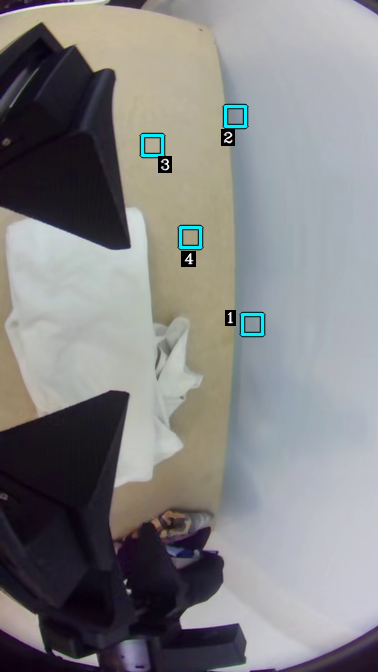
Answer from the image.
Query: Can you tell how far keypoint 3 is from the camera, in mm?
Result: about 228 mm
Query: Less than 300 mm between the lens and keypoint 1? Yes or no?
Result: no
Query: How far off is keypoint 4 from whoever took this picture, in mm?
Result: about 279 mm
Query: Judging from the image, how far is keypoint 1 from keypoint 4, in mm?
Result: about 163 mm
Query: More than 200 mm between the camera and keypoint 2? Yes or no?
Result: yes
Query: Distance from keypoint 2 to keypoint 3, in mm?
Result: about 161 mm
